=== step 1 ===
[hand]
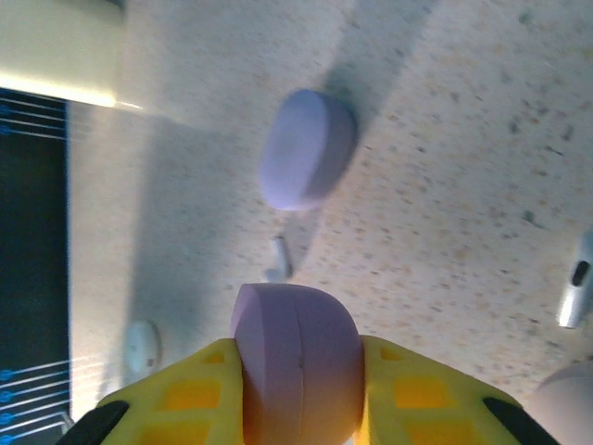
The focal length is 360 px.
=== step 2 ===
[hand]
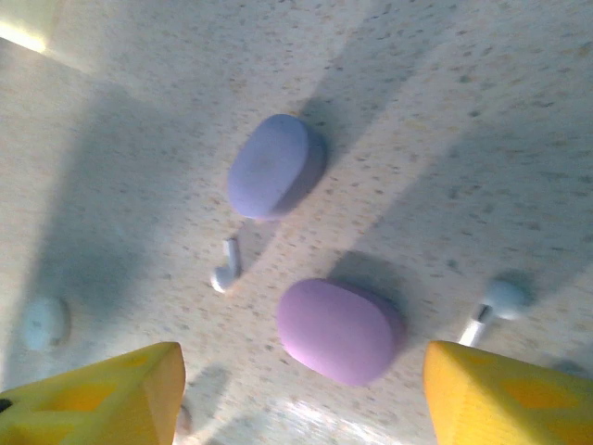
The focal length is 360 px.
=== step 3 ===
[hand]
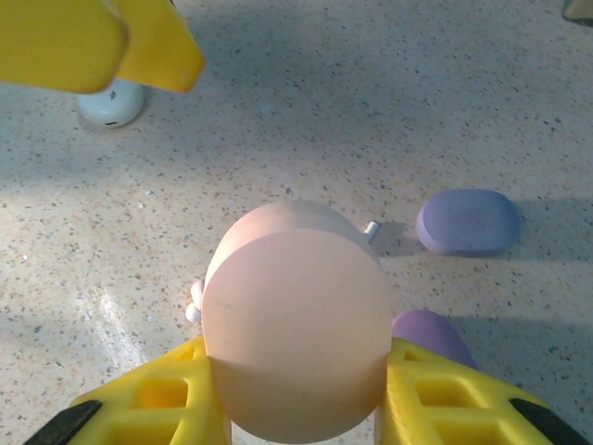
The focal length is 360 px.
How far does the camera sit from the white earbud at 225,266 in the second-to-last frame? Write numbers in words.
Twenty-two centimetres
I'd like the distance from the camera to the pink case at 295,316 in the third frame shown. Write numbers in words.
Seven centimetres
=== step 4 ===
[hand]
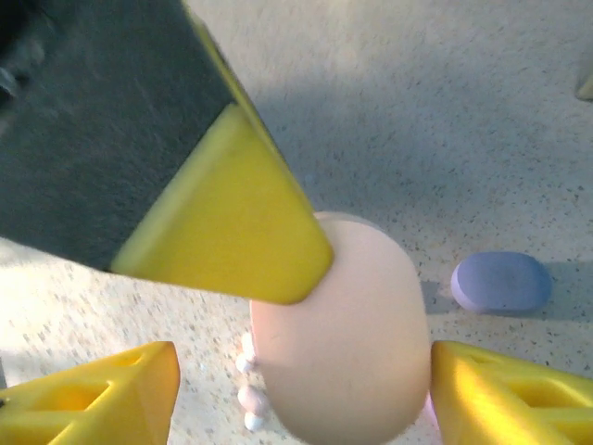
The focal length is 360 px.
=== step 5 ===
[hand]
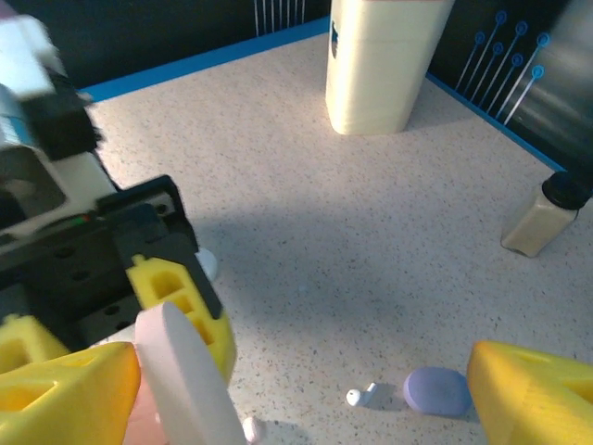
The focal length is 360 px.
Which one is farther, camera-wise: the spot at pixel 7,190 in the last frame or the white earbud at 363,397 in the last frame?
The white earbud at 363,397 in the last frame
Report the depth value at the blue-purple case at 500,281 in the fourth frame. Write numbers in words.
Twenty-four centimetres
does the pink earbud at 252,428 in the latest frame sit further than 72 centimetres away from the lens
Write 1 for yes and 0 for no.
0
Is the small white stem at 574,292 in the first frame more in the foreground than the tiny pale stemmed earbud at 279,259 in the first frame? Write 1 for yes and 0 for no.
1
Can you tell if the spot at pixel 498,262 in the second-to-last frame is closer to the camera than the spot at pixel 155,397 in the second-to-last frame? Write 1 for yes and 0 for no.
0
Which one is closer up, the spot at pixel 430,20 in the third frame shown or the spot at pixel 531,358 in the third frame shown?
The spot at pixel 531,358 in the third frame shown
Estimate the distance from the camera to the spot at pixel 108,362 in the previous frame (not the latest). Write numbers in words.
Eight centimetres
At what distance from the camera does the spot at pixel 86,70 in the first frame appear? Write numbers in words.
Forty-two centimetres
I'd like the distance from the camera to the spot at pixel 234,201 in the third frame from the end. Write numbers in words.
Twenty-six centimetres
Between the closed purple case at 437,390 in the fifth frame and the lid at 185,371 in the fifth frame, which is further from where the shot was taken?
The closed purple case
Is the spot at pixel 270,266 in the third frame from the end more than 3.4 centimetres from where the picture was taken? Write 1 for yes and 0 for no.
1
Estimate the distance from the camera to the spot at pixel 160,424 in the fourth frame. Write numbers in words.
Eight centimetres
